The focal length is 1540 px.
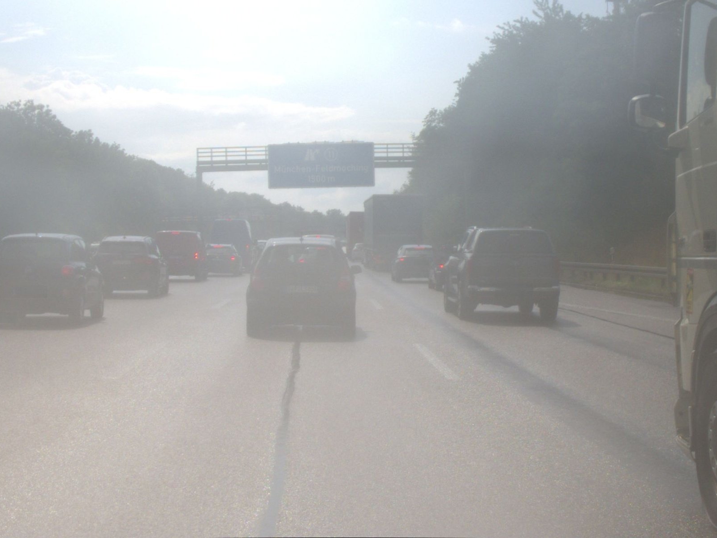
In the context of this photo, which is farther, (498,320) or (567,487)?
(498,320)

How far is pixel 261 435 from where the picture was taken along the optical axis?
38.6 feet

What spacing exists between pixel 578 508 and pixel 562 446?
2.69 meters

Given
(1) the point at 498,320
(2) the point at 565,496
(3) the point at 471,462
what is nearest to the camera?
(2) the point at 565,496

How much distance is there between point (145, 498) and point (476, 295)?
19939 mm

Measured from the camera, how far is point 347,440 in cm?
1153

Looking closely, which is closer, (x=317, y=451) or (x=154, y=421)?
(x=317, y=451)

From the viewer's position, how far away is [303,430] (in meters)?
12.4

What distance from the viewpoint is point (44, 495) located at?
29.6 feet

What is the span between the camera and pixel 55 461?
10.5 m

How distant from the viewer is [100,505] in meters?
8.77

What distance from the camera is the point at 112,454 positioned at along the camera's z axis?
1084cm

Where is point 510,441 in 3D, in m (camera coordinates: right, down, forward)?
(1.14, 1.29, 11.62)

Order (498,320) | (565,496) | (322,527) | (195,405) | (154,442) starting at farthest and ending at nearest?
1. (498,320)
2. (195,405)
3. (154,442)
4. (565,496)
5. (322,527)

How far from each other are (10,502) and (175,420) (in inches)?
157

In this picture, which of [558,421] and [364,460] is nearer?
[364,460]

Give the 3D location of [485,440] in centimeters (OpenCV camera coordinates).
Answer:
(95, 128, 1153)

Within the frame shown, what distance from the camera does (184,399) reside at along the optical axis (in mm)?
14576

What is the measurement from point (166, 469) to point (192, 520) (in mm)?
1921

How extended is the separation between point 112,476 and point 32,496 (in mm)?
916

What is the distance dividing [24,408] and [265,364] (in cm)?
557

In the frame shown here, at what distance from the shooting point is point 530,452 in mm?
11236

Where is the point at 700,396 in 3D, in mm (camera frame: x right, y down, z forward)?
(1918, 709, 8652)
